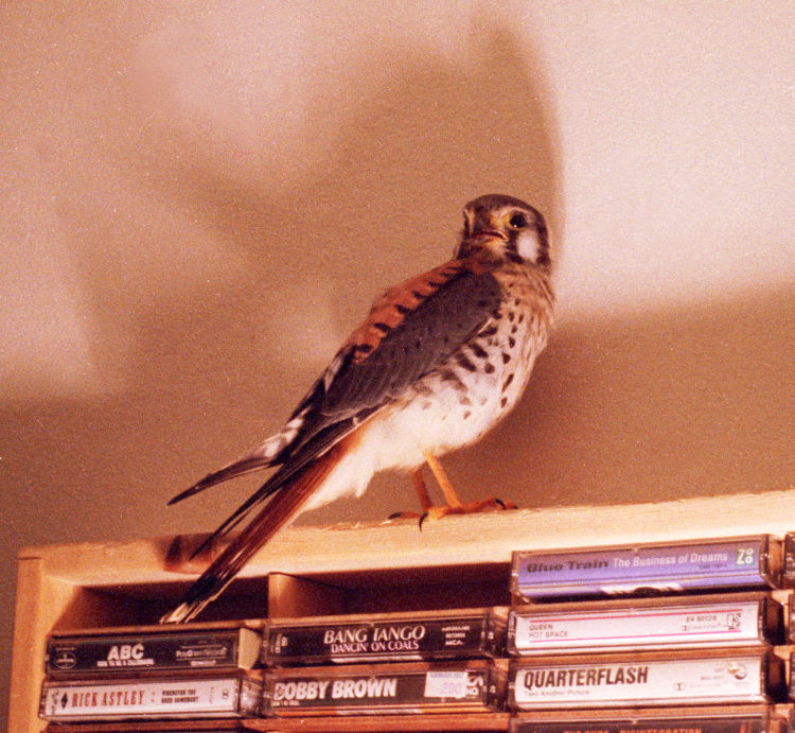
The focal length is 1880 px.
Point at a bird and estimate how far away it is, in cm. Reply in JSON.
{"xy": [402, 388], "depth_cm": 80.6}
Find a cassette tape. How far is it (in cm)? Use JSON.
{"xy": [645, 625], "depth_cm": 72.0}
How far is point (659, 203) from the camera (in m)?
0.915
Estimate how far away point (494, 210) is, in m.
0.869
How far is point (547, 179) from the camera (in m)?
0.940
